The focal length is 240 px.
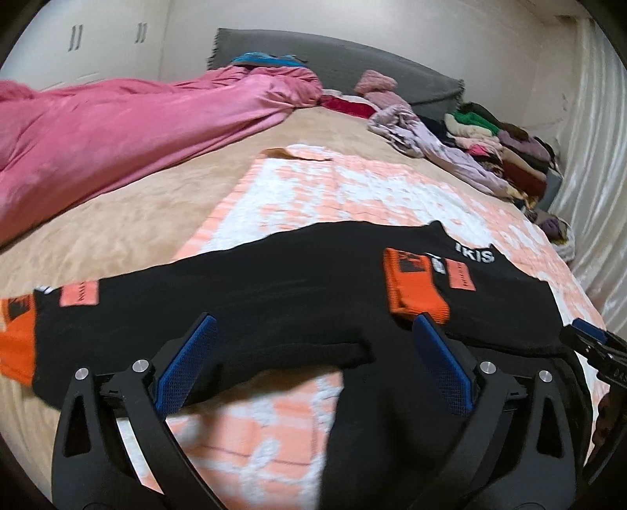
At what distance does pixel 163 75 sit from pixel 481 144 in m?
2.982

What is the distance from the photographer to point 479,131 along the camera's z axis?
128.6 centimetres

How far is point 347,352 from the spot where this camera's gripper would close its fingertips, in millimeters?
46

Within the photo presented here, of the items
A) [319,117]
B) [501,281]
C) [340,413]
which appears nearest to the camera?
[340,413]

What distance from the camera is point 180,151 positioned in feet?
1.317

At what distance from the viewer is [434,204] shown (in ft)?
1.477

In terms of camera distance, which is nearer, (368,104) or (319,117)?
(319,117)

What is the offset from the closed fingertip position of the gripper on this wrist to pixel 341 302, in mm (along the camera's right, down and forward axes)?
(22, 6, 55)

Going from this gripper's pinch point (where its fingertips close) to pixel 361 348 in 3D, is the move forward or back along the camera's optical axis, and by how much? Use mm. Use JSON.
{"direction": "forward", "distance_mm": 27}

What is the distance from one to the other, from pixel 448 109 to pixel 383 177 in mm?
1791

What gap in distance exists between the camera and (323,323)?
0.525 feet

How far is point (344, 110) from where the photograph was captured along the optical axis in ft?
4.647

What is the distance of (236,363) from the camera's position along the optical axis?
125 millimetres

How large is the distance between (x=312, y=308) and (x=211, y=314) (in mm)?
76

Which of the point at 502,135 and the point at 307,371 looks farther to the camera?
the point at 502,135

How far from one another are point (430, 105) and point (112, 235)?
2164 mm

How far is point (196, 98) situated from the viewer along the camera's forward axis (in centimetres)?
44.4

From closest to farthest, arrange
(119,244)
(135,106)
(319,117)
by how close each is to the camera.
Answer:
(119,244), (135,106), (319,117)

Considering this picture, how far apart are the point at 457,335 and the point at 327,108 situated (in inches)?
64.16

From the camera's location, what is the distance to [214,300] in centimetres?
17.5

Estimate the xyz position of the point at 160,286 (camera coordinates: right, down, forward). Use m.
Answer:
(-0.129, 0.031, 0.173)

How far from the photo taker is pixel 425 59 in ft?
4.740

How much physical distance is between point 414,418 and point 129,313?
0.226 m

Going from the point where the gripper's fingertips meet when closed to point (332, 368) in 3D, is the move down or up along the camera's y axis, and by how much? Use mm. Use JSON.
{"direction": "down", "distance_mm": 51}

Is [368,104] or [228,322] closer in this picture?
[228,322]

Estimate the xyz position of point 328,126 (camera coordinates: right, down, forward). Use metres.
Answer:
(0.063, -0.498, 0.883)

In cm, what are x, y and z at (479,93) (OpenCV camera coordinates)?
(154.7, -145.7, 149.4)
